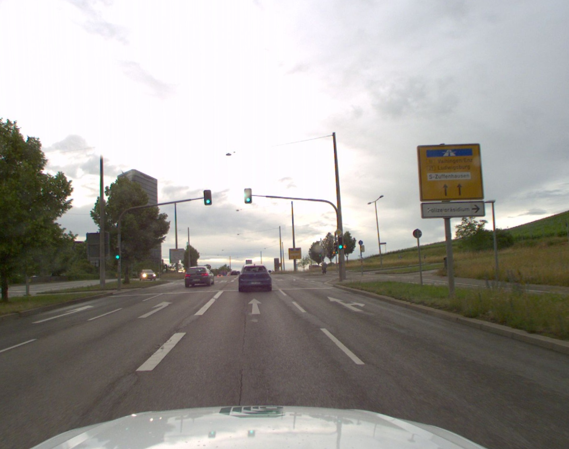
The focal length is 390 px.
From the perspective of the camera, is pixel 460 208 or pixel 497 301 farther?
pixel 460 208

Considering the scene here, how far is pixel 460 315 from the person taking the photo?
9.64 m

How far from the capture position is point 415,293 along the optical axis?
14.1 meters

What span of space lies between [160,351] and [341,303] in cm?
819

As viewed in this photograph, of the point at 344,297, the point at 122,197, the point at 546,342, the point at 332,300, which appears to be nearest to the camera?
the point at 546,342

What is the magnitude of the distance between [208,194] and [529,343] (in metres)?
22.8

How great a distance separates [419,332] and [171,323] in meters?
5.94

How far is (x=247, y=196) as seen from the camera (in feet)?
90.3

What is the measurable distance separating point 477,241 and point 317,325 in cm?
5627

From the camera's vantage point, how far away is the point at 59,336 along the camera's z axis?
27.4 ft

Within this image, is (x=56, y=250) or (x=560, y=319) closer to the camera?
(x=560, y=319)

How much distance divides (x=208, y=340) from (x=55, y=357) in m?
2.72

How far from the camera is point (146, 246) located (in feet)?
109

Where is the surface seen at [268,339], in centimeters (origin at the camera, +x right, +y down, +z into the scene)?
(-34, 222, 744)

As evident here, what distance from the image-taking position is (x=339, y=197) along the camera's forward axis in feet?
107

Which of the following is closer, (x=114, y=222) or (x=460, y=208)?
(x=460, y=208)

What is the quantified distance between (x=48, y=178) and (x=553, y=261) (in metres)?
24.7

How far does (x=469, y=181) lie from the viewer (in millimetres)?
13191

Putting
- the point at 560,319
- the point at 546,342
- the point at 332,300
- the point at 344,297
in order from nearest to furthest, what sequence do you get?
the point at 546,342 < the point at 560,319 < the point at 332,300 < the point at 344,297

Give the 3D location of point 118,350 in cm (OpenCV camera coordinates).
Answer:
(-303, 225, 666)

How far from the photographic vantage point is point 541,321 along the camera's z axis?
7769 millimetres

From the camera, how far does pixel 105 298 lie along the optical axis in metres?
19.3

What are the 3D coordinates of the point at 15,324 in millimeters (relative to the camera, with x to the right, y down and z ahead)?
(-8163, 2957, 10789)
